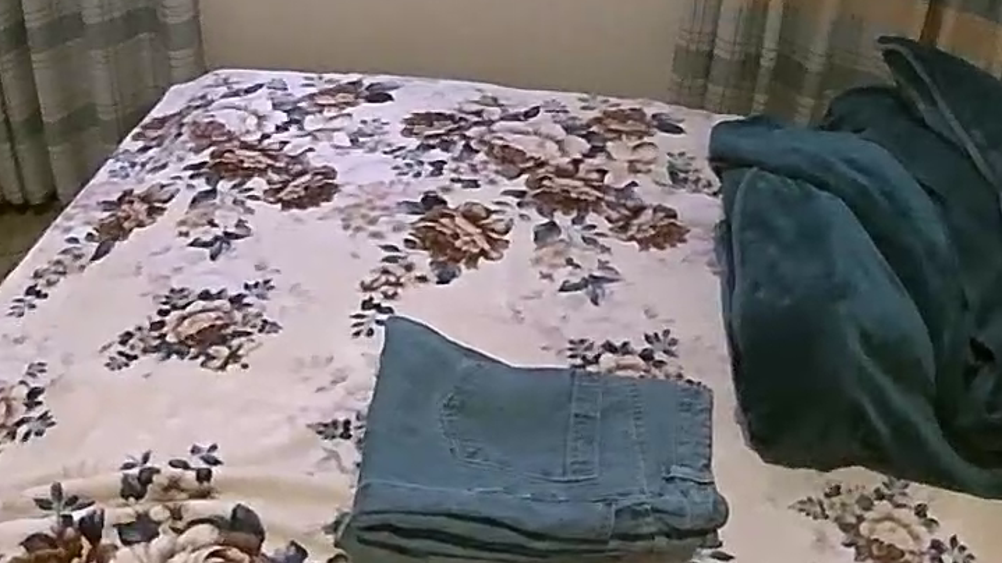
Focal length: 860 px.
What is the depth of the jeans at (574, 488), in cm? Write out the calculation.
True span: about 28.0 cm
Edges: (364, 441), (720, 522)
Span in the image = sqrt((720 - 364)^2 + (522 - 441)^2) = 365 px
Distance = focal length * true span / span in the image = 860 * 28.0 / 365 = 66.0 cm
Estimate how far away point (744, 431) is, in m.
0.919
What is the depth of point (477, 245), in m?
1.184
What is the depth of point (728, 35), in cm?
154.9
